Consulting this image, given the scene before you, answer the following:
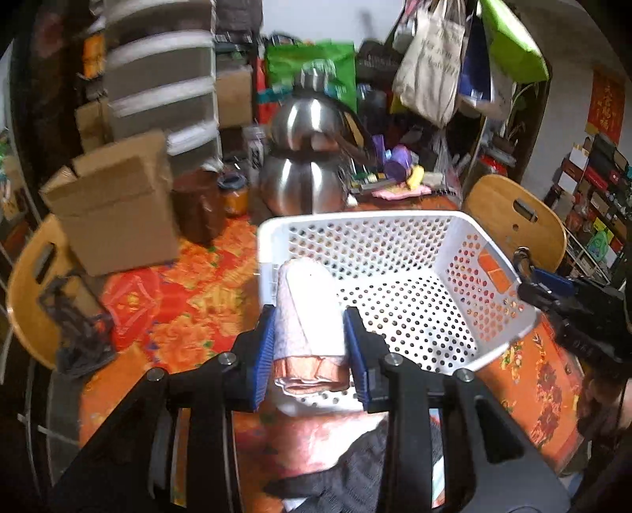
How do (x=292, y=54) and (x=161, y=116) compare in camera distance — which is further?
(x=292, y=54)

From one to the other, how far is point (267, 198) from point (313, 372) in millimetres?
358

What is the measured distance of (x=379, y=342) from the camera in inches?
3.46

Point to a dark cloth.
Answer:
(356, 466)

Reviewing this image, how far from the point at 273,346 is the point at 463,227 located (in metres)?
0.338

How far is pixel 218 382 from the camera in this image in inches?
2.50

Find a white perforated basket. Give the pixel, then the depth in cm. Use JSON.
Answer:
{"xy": [466, 241], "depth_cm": 31.4}

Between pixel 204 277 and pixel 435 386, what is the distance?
36.7cm

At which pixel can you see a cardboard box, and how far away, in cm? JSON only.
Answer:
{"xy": [115, 205], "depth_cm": 26.9}

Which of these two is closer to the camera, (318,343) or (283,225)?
(318,343)

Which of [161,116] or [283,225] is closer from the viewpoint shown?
[283,225]

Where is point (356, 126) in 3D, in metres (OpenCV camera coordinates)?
(0.076, -0.204, 0.356)

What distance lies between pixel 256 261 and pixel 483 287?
0.360 metres

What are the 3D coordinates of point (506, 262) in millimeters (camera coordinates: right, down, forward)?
(260, 15, 243)

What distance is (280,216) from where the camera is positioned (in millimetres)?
420

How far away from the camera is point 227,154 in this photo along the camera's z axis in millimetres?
474

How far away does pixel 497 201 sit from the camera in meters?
0.628

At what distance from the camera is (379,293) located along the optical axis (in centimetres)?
34.8

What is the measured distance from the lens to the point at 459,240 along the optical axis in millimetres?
327

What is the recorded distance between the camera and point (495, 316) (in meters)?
0.253
